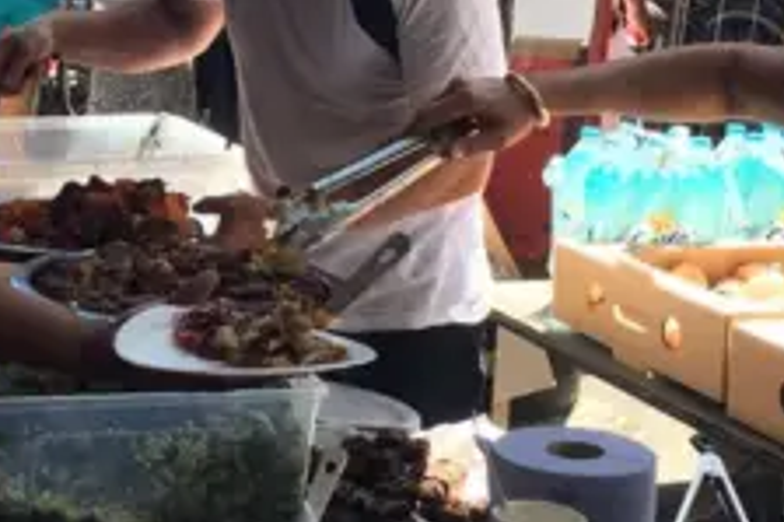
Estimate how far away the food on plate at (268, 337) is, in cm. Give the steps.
Endpoints: (178, 347), (340, 348)
Real size ≈ 18.3 cm
Size in pixels = √((340 − 178)² + (348 − 347)²) = 162 px
Focal length ≈ 1810 px
Distance from the camera = focal length × real size / size in pixels = 1810 × 18.3 / 162 = 204.5 cm
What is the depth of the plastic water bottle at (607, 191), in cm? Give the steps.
Endpoints: (603, 131), (603, 242)
Real size ≈ 24.7 cm
Size in pixels = 242 − 131 = 111 px
Distance from the camera = focal length × real size / size in pixels = 1810 × 24.7 / 111 = 402.8 cm
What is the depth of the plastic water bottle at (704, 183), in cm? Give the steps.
Endpoints: (696, 137), (704, 243)
Real size ≈ 23.5 cm
Size in pixels = √((704 − 696)² + (243 − 137)²) = 106 px
Distance from the camera = focal length × real size / size in pixels = 1810 × 23.5 / 106 = 401.3 cm
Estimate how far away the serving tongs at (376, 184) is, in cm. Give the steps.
Endpoints: (277, 226), (456, 134)
Real size ≈ 29.1 cm
Size in pixels = √((456 − 277)² + (226 − 134)²) = 201 px
Distance from the camera = focal length × real size / size in pixels = 1810 × 29.1 / 201 = 262.0 cm
